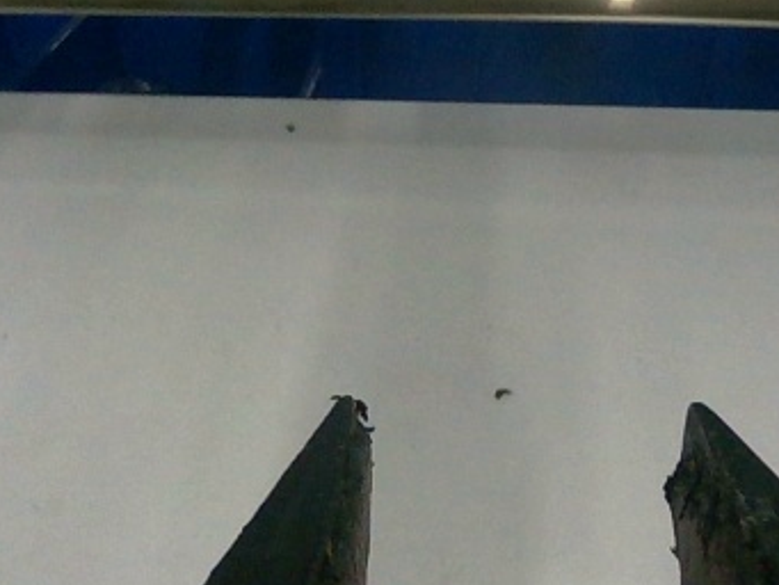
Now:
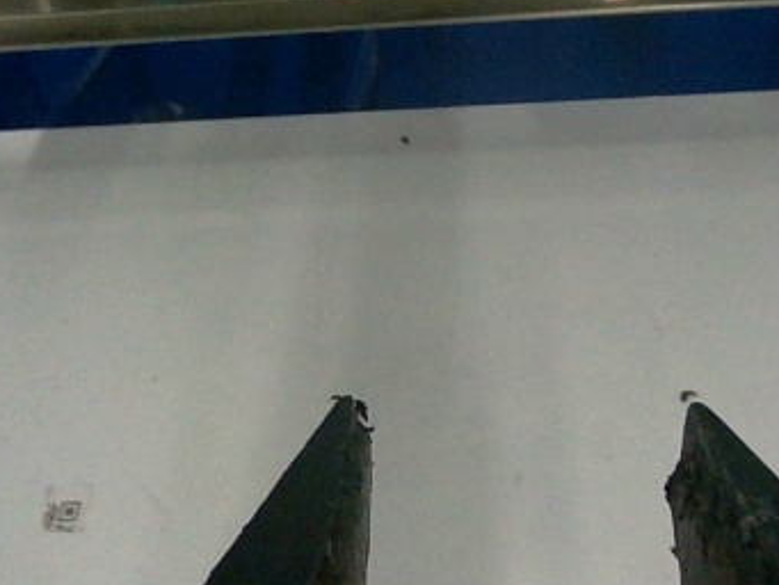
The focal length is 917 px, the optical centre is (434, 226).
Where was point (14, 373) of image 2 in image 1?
out of view
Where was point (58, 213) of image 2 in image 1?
out of view
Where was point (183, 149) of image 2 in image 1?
[80, 120]
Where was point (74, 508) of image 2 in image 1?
out of view
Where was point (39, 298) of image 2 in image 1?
out of view
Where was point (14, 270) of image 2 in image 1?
out of view
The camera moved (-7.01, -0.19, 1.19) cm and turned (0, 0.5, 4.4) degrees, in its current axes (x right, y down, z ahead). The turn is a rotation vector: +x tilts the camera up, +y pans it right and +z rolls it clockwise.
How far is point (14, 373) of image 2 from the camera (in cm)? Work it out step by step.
Same point in image 1: out of view, so can't triangulate
Depth by eye ≈ 40.0 cm
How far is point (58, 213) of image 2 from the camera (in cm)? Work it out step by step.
Same point in image 1: out of view, so can't triangulate
Depth by eye ≈ 46.9 cm
